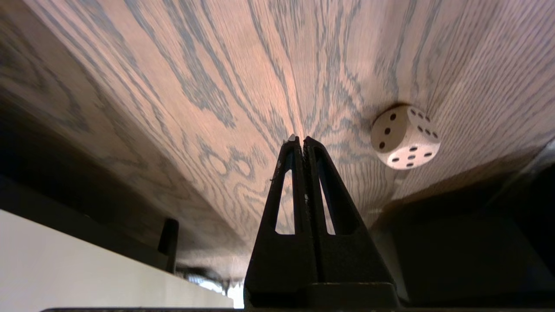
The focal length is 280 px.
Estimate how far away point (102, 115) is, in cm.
28.0
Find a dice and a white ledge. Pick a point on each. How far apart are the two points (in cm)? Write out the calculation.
Dice: at (406, 137), depth ≈ 25.9 cm
White ledge: at (86, 264), depth ≈ 25.4 cm
Gap across the image ≈ 31.3 cm
Depth gap = 25.9 − 25.4 = 0.5 cm
Distance = √(gap across the image² + depth gap²) = √(31.3² + 0.5²) = 31.3 cm
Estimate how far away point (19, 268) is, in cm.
19.8
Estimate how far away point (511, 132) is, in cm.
33.0
